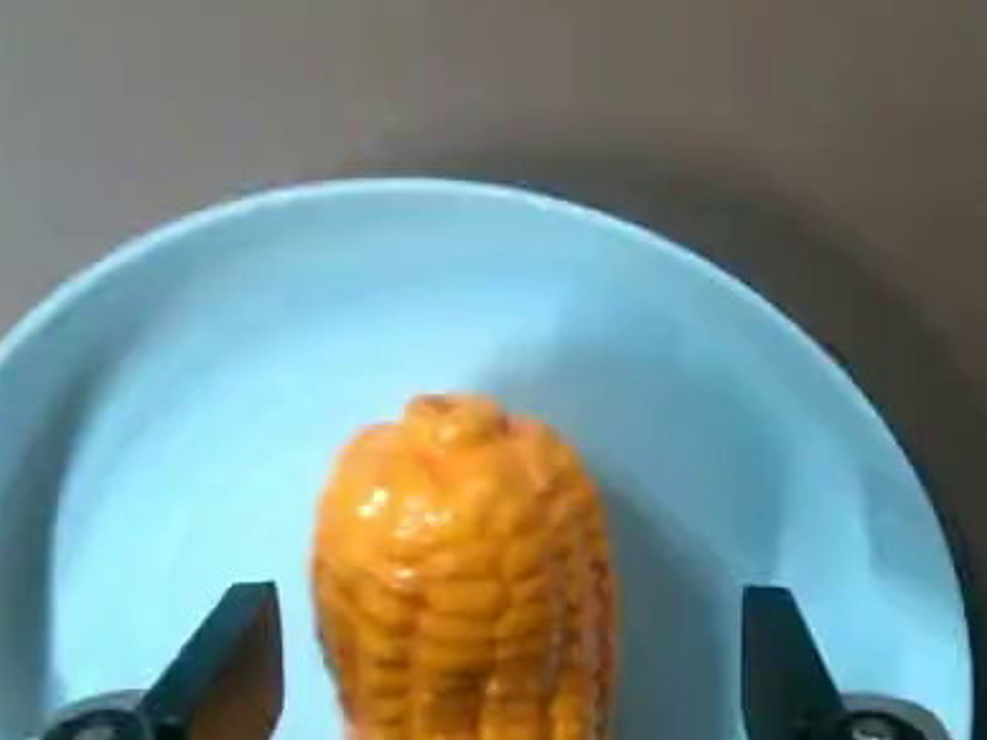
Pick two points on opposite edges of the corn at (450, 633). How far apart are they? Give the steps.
Real span ≈ 4.4 cm
Edge pixels: (319, 633), (616, 633)
Span in the image = 616 − 319 = 297 px
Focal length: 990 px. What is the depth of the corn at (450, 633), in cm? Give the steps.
Depth = focal length × real span ÷ span in the image = 990 × 4.4 ÷ 297 = 14.7 cm
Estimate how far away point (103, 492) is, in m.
0.179
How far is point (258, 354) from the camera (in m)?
0.172
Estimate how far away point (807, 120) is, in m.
0.164
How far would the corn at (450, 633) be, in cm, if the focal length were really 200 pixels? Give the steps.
Depth = focal length × real span ÷ span in the image = 200 × 4.4 ÷ 297 = 3.0 cm
